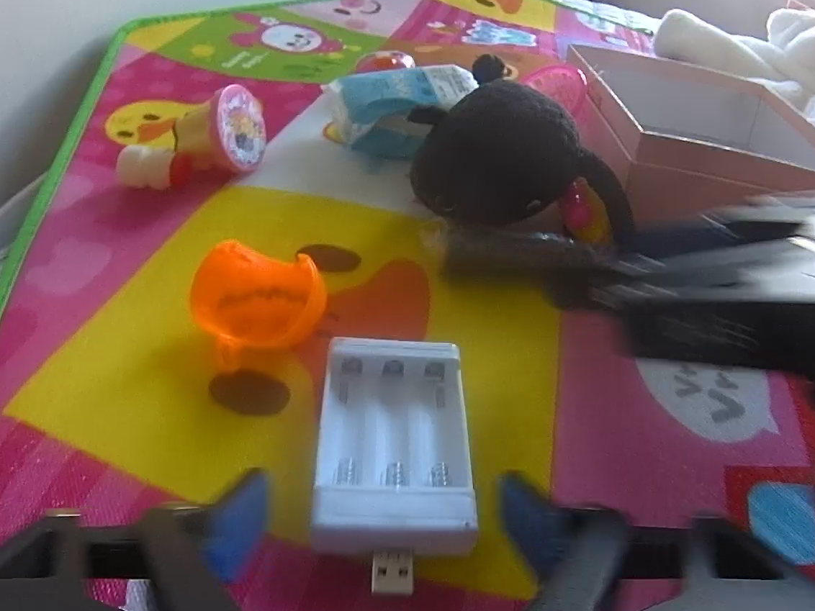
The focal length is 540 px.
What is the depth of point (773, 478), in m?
0.165
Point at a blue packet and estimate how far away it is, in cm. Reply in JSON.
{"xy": [387, 105], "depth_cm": 29.7}
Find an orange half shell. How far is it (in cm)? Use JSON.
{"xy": [258, 306], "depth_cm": 19.3}
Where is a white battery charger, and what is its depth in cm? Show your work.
Position in the image: (394, 443)
Edge pixels: (316, 449), (470, 457)
Span in pixels = sqrt((470 - 316)**2 + (457 - 449)**2) = 154 px
True span ~ 4.2 cm
Depth = focal length * true span / span in pixels = 540 * 4.2 / 154 = 14.7 cm
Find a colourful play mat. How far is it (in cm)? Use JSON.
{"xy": [106, 422], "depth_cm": 17.3}
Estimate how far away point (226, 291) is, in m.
0.193
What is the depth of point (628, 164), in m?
0.243
